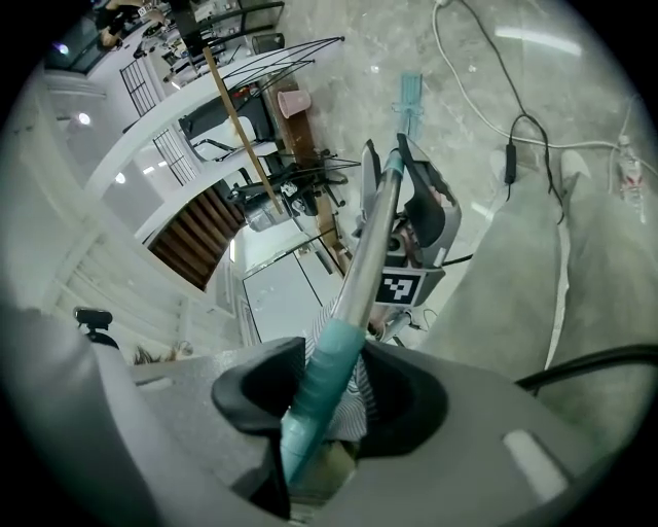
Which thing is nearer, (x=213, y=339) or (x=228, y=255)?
(x=213, y=339)

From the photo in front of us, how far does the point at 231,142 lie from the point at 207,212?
5.732ft

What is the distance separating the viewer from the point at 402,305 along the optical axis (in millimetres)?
169

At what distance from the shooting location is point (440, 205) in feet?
0.40

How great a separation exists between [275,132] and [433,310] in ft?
8.62

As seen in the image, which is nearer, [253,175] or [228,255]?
[253,175]

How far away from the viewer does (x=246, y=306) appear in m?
3.25

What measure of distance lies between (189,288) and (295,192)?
7.270 ft

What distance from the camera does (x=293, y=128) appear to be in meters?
1.31

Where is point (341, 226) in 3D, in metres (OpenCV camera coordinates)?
(0.151, -0.502, 2.247)

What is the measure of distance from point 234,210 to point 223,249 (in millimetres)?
971

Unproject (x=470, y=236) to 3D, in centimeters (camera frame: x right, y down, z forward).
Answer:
(65.4, -11.8, 58.6)

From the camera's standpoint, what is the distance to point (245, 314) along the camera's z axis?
9.990ft

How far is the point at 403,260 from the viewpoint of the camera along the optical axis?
6.04 inches

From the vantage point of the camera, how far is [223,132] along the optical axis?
1.22 meters

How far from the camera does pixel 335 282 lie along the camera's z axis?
344.8 cm

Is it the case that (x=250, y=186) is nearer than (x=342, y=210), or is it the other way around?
(x=250, y=186)
